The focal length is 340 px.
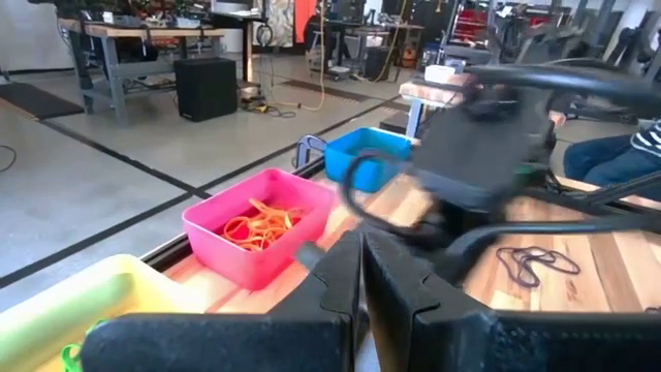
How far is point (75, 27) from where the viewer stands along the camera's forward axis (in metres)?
2.914

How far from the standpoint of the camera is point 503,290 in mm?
438

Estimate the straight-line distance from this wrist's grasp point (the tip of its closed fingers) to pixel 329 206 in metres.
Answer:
0.372

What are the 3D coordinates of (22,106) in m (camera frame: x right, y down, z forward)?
(-3.088, -0.813, 3.293)

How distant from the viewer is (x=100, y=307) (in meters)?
0.326

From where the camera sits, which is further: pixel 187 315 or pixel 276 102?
pixel 276 102

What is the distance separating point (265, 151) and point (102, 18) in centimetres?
188.7

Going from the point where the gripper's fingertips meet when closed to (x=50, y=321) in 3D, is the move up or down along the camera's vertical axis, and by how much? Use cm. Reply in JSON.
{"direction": "down", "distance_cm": 9.8}

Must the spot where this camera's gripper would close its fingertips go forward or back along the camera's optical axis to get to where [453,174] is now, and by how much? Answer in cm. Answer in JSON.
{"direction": "forward", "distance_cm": 7.1}

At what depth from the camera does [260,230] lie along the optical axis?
458 mm

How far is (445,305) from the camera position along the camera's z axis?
2.37 inches

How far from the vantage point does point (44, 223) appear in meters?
1.772

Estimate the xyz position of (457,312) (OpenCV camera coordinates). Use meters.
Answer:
(0.021, 0.021, 0.057)

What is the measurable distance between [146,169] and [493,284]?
2.545 m

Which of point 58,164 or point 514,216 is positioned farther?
point 58,164

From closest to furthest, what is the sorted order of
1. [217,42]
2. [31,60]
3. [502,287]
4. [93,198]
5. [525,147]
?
1. [525,147]
2. [502,287]
3. [93,198]
4. [217,42]
5. [31,60]

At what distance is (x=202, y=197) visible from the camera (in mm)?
2170

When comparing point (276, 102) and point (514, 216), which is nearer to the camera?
point (514, 216)

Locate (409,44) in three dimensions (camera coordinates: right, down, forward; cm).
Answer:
(130.8, -244.8, 567.2)

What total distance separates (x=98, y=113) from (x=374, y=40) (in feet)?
14.002

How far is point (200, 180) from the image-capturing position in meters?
2.385

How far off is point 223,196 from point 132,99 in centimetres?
412.8

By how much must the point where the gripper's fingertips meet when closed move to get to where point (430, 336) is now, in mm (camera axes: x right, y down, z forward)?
(5, 4, -57)

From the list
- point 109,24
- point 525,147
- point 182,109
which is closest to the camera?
point 525,147

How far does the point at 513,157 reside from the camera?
0.177m

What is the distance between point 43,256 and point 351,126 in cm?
291.5

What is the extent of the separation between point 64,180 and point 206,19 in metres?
2.436
